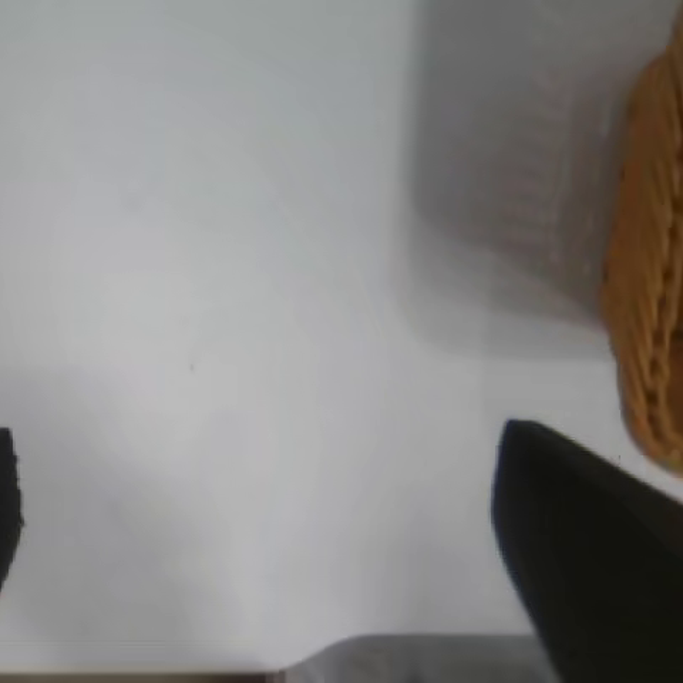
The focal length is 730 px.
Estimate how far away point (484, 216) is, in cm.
32.9
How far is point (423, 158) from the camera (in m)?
0.322
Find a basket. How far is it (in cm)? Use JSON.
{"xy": [669, 272], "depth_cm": 26.1}
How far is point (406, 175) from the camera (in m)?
0.323
